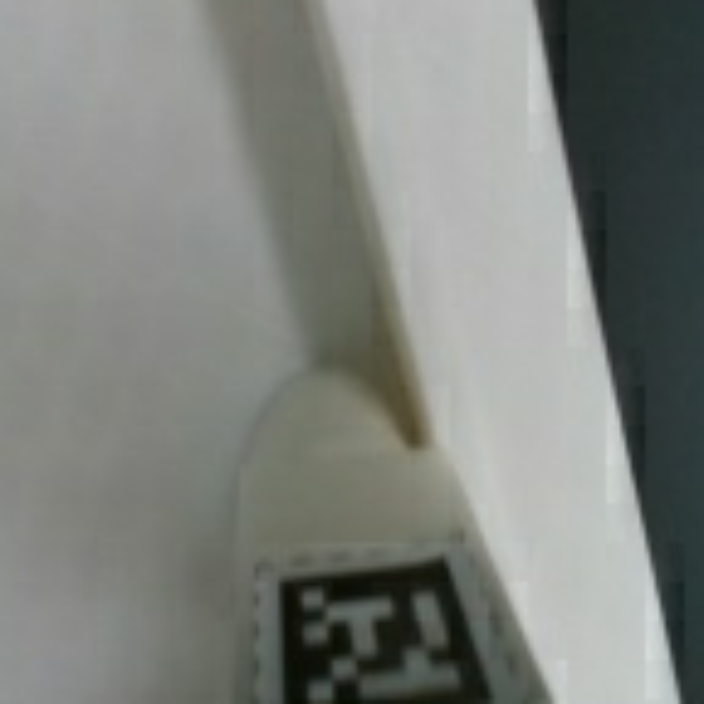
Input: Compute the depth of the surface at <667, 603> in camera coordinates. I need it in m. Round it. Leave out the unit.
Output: 0.16
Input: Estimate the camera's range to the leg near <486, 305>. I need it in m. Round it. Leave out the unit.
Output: 0.12
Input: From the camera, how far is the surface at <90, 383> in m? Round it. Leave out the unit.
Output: 0.13
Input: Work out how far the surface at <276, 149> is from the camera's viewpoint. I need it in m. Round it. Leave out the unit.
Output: 0.13
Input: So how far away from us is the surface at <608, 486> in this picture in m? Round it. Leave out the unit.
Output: 0.12
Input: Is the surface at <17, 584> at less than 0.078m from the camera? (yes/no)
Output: No
